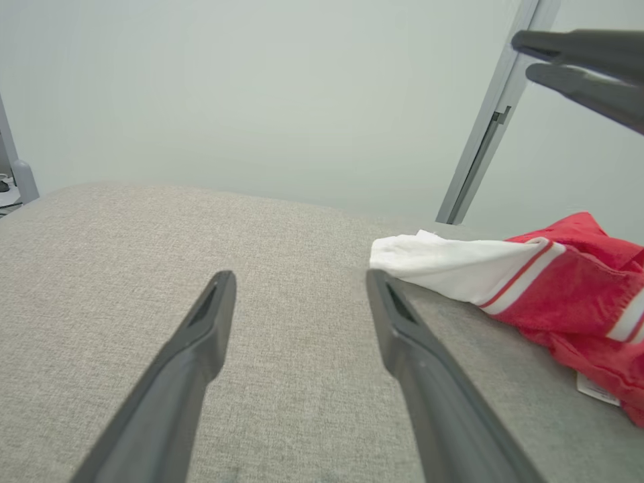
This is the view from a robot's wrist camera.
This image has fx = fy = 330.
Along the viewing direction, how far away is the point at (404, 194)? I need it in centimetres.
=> 75.1 centimetres
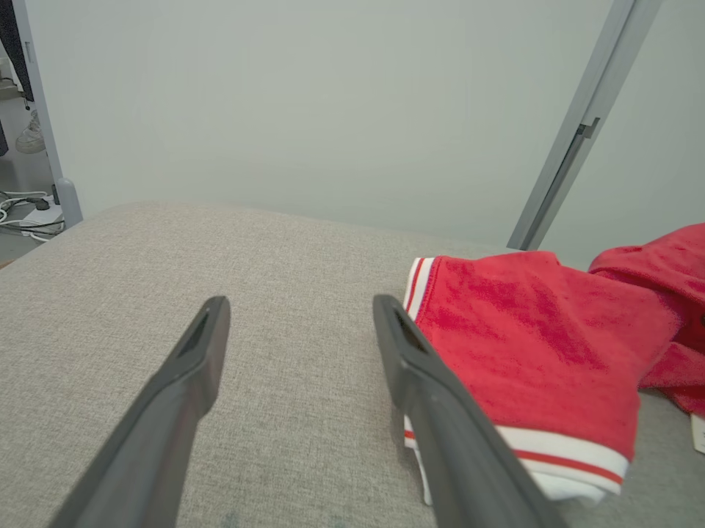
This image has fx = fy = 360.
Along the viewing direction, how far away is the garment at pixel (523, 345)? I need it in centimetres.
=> 23.2 centimetres
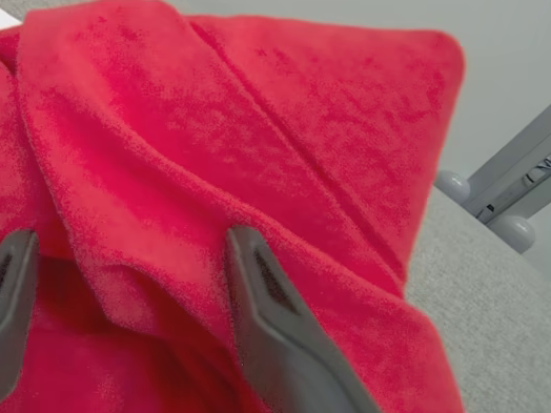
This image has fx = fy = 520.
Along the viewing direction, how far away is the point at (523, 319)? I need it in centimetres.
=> 23.9 centimetres
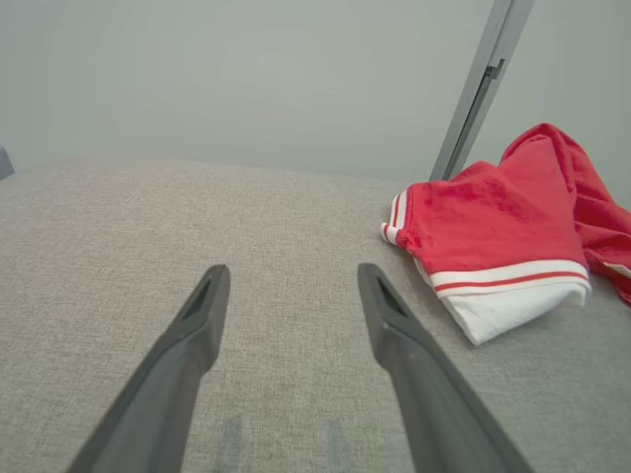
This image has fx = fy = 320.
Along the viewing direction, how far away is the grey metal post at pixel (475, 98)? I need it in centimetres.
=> 65.5 centimetres
